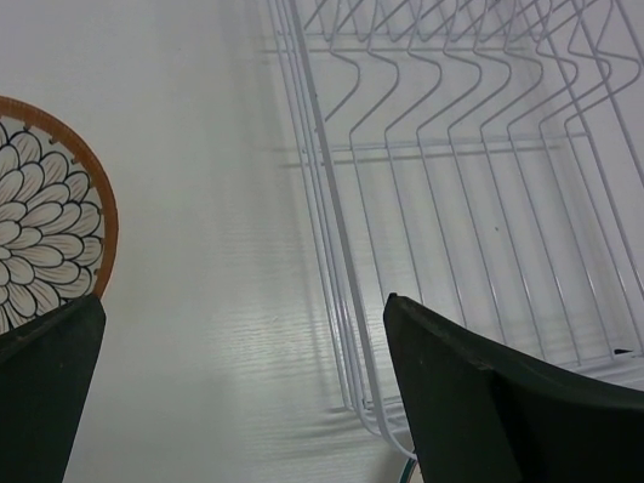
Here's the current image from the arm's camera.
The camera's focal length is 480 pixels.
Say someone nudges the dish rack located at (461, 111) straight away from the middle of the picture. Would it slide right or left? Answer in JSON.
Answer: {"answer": "right"}
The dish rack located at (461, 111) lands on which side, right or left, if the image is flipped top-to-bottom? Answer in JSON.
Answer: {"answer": "right"}
